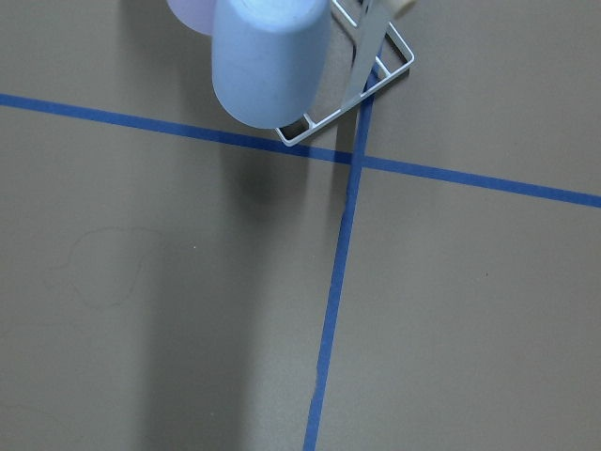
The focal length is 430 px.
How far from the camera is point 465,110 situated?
377 mm

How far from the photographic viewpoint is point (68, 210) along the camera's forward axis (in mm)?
371

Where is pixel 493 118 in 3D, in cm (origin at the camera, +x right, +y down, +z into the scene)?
(16.8, -9.2, 37.7)

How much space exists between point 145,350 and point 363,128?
0.876 ft

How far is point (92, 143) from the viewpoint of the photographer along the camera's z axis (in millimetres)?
374

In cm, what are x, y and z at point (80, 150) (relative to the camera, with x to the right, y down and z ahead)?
(-19.1, -6.3, 37.4)

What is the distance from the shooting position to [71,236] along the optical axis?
370 millimetres

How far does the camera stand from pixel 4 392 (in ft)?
1.195

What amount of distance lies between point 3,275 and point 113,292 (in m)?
0.095

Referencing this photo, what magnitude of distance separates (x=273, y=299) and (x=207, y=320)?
2.34 inches

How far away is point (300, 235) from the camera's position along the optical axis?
372mm

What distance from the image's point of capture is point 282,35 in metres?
0.218

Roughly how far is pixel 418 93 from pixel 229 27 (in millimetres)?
205

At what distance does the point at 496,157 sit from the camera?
14.77 inches

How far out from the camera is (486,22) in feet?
1.250

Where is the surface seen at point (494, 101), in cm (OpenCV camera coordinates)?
(16.9, -10.7, 37.8)

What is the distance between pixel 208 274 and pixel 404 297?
0.168 metres

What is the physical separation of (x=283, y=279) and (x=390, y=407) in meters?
0.140
